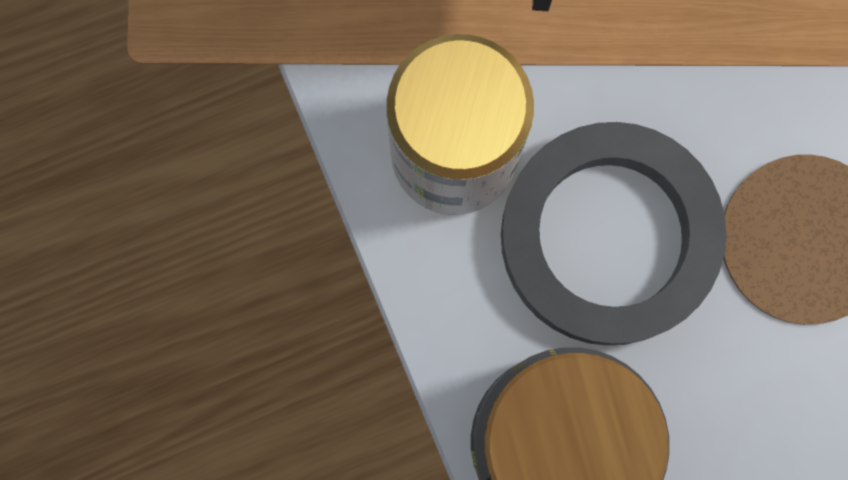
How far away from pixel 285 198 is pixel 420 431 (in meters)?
0.295

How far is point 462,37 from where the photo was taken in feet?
2.176

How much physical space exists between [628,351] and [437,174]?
17.1 centimetres

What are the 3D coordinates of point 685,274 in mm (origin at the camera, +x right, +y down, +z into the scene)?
(132, 17, 747)

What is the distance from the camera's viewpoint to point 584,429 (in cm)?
66.5

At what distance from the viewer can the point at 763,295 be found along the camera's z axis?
0.766 m

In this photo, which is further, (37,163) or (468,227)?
(37,163)

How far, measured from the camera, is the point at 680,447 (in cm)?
76.0

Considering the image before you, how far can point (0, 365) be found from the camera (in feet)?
5.289

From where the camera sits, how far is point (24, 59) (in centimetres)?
165.4

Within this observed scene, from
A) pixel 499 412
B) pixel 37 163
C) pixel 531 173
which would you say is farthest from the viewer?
pixel 37 163

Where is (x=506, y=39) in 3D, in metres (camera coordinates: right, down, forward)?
(0.044, -0.106, 0.784)

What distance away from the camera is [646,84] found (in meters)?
0.783

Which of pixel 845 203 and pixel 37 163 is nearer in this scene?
pixel 845 203

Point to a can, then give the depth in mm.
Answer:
(458, 122), 656 mm

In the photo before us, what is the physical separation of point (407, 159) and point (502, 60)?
0.061 meters

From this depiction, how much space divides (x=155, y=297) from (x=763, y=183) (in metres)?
0.974

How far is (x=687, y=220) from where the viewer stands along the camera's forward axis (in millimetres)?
754
